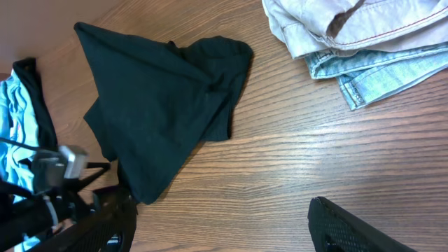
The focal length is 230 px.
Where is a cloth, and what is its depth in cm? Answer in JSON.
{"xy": [389, 25], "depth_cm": 21.5}
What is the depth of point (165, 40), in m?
0.458
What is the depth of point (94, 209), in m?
0.358
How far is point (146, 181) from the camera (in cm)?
42.7
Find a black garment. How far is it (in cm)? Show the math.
Position in the image: (170, 87)
Endpoints: (147, 203), (163, 43)
Apparent span = √((163 − 147)² + (203 − 43)²) = 161 px
True span ≈ 29.0 cm
Distance from the camera = focal length × true span ÷ apparent span = 230 × 29.0 ÷ 161 = 41.4 cm
